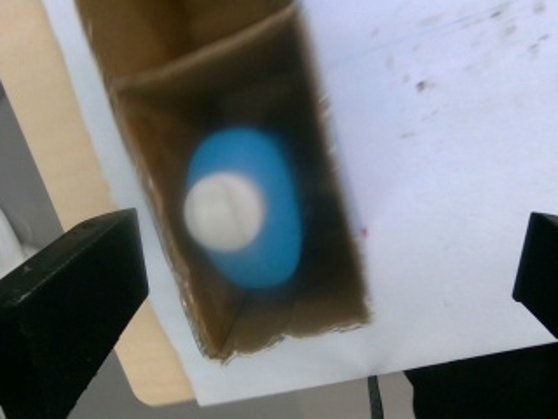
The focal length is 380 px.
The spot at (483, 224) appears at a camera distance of 12.7 inches.
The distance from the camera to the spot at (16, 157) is 41.0 inches.
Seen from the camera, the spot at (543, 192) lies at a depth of 12.2 inches.
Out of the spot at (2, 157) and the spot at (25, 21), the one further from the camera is the spot at (2, 157).
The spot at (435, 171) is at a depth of 12.6 inches.
